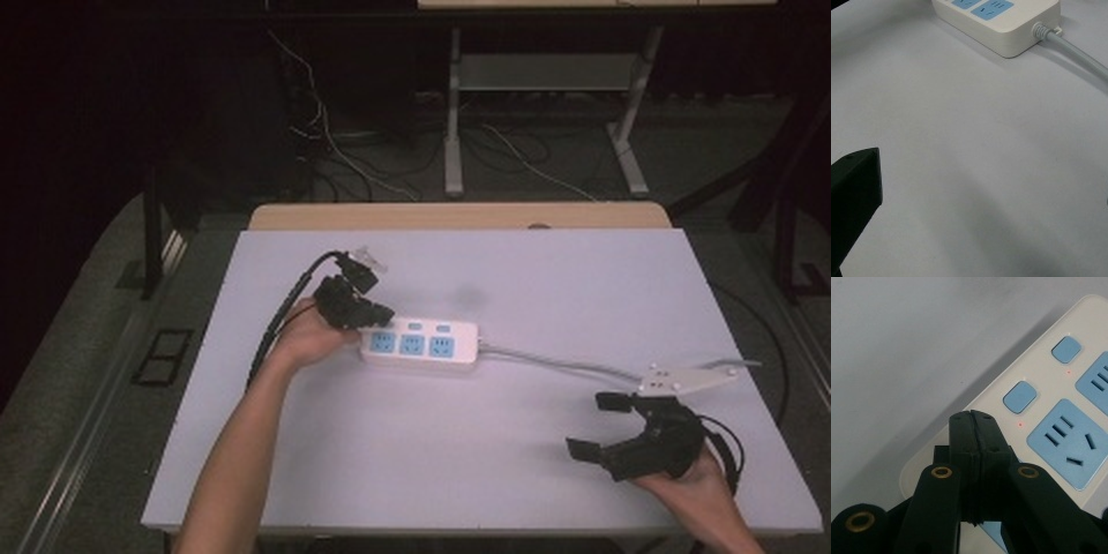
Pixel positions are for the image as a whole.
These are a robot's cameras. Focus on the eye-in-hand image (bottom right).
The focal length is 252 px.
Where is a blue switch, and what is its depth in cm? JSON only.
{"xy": [1020, 397], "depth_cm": 12.8}
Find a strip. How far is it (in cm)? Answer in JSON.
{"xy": [1105, 392], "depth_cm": 13.2}
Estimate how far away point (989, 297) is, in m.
0.186
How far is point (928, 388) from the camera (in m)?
0.159
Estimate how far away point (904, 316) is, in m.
0.175
